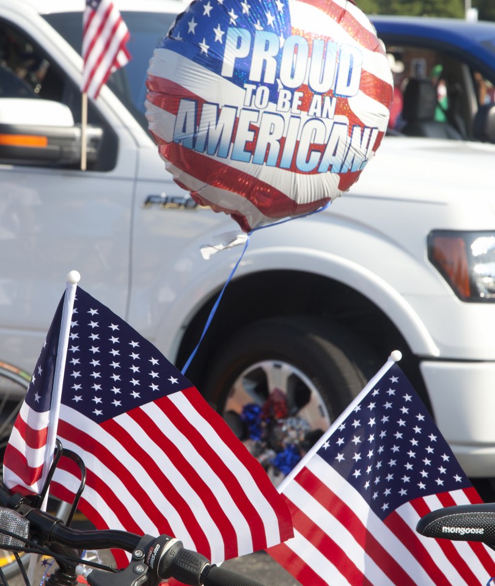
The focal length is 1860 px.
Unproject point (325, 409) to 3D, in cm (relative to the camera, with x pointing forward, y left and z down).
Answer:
(697, -29, 44)

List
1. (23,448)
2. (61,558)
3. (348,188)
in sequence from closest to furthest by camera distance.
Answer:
(61,558)
(23,448)
(348,188)

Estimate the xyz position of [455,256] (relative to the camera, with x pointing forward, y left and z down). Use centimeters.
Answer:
(657, -74, -13)

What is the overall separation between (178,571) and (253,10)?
56.8 inches

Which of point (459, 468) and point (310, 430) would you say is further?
point (310, 430)

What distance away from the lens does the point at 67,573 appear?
288cm

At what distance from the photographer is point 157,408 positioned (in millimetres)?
3549

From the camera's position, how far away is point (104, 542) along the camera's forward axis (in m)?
2.70

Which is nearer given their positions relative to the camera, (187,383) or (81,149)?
(187,383)

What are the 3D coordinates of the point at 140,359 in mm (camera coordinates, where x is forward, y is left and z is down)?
(3514, 202, 127)

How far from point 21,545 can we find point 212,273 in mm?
4208

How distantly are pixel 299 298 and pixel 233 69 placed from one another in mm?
4172

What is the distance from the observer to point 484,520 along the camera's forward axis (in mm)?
2752

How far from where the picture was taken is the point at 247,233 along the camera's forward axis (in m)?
4.38

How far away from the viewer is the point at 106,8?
7.80 metres

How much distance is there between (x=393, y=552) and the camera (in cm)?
361

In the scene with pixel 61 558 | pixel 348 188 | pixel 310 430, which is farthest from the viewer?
pixel 310 430

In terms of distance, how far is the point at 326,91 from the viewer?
3766 mm

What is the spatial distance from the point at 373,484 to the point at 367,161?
0.85m

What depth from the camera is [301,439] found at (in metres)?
7.12

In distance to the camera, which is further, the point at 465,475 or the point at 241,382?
the point at 241,382

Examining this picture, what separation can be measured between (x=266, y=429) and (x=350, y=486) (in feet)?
11.8

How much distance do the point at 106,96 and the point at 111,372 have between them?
4.34 m
